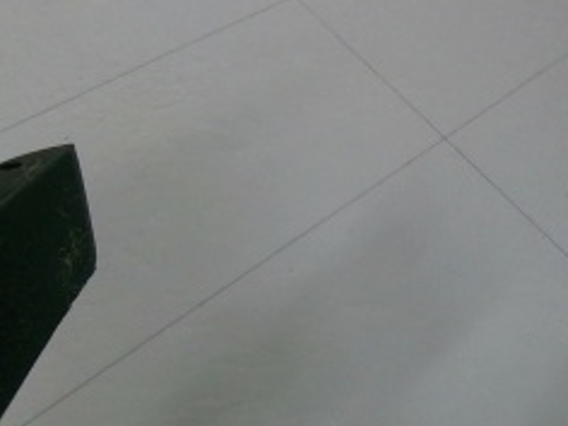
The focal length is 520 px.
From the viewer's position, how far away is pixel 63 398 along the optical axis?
14.6cm

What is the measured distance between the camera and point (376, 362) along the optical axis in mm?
152

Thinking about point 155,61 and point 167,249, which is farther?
point 155,61

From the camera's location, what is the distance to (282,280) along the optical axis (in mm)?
164

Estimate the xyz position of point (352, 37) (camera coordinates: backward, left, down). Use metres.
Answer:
(-0.214, -0.029, -0.073)

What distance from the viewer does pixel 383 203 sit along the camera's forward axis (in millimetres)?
178

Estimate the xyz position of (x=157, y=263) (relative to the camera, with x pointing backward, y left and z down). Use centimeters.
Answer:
(-16.5, 3.9, 1.6)

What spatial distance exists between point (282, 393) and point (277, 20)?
14.8 cm

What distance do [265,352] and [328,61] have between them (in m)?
0.117

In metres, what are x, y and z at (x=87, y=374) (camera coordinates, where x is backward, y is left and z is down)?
(-0.149, 0.054, 0.045)

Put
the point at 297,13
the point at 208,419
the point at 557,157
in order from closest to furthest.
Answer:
the point at 208,419 < the point at 557,157 < the point at 297,13

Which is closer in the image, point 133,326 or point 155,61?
point 133,326

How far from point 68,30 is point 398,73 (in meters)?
0.131

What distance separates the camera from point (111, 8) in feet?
0.711

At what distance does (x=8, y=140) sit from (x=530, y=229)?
18.2cm

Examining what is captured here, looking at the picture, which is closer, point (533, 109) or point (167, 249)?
point (167, 249)

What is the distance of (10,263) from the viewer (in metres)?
0.071

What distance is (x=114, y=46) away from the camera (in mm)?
207

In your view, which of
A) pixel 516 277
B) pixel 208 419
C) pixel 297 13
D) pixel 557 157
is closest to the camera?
pixel 208 419

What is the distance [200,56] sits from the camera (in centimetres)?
20.6

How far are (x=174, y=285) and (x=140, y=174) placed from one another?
4.2 cm

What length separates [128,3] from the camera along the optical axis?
218mm

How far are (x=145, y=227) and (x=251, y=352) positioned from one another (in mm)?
53
